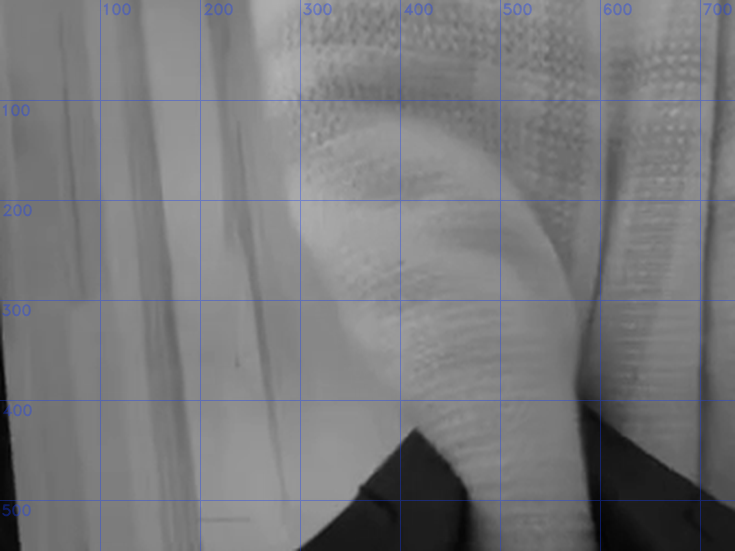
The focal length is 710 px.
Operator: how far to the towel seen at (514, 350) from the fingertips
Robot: 2.6 cm.
